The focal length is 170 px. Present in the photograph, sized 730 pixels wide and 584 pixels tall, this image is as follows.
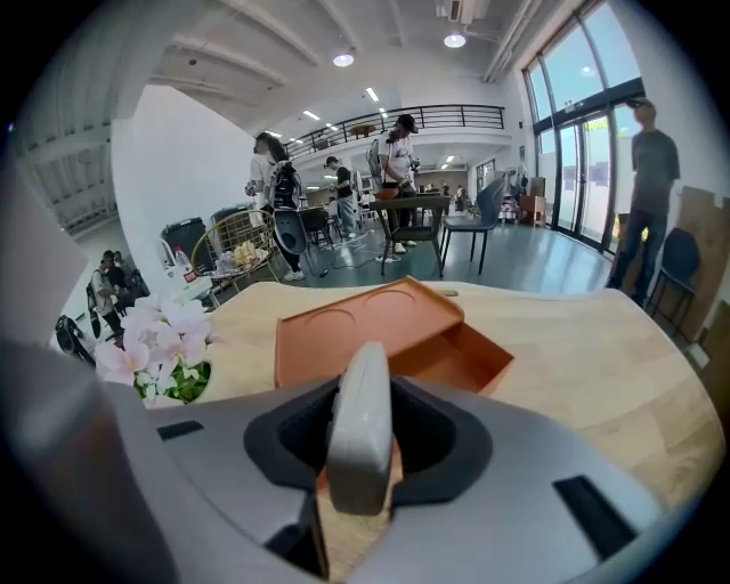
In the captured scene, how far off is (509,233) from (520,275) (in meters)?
1.911

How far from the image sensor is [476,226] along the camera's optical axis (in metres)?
1.219

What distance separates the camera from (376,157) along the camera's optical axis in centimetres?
163.4

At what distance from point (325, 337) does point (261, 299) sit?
42.0 cm

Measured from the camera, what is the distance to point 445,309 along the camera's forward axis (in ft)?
0.776

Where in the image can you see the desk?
(592, 376)

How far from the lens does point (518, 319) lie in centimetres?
28.8

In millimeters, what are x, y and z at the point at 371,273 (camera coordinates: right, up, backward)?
(21, 198, -1690)

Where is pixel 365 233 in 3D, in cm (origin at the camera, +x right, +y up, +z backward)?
(-7.6, 128.2, -355.5)

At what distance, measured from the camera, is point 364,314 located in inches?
10.01

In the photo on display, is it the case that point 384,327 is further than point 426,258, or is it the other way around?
point 426,258

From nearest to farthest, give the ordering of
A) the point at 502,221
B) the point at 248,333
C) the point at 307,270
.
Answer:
the point at 248,333, the point at 307,270, the point at 502,221

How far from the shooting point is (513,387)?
0.188 meters

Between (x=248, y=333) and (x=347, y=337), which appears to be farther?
(x=248, y=333)

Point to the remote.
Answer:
(361, 439)

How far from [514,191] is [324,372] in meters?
5.235

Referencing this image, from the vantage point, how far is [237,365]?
288mm

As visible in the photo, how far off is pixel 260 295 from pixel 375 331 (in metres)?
0.499

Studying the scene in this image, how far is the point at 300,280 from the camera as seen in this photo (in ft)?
5.921

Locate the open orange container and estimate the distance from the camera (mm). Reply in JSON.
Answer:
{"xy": [342, 340], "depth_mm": 214}
